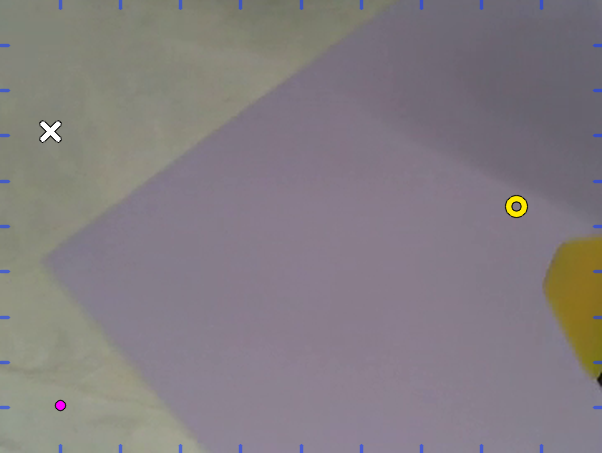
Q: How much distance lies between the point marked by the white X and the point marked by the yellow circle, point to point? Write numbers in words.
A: One hundred fifty-one millimetres.
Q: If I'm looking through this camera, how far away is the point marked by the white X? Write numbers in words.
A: One hundred sixty-eight millimetres.
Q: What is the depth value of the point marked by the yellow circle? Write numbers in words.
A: Two hundred twenty-five millimetres.
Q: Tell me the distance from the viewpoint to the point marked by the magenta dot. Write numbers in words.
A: One hundred seventy-four millimetres.
